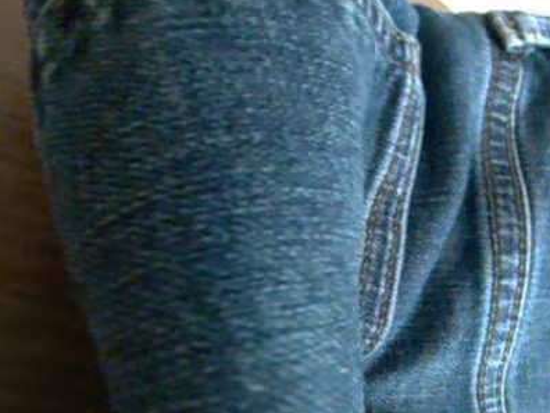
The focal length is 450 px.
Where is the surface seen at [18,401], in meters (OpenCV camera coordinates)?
(-0.055, 0.042, 0.094)

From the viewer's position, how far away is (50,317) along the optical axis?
10.3 cm

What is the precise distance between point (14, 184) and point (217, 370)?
0.249 feet

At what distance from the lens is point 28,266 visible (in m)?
0.10

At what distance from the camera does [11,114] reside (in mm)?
112

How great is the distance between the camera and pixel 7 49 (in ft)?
0.38

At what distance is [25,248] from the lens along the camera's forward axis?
104mm

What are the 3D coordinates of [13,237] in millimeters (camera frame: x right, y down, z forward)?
(-61, 7, 103)

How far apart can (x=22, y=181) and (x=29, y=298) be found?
0.03 metres

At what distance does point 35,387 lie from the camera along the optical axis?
0.317ft

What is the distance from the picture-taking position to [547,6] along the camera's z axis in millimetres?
295

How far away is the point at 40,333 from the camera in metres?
0.10

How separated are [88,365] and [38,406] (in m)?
0.01
